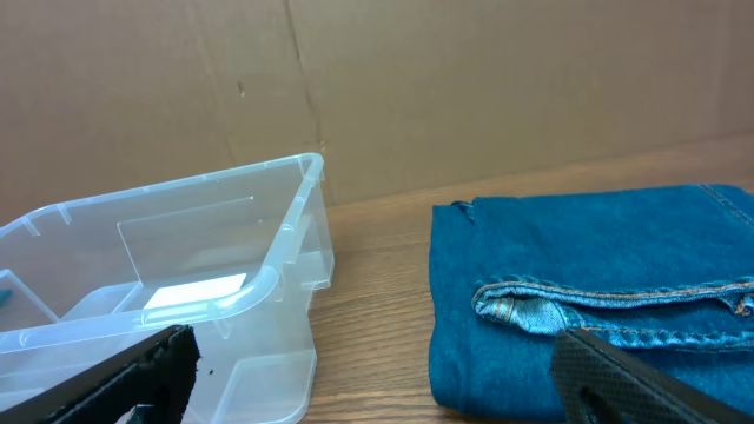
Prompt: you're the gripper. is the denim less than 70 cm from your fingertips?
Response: yes

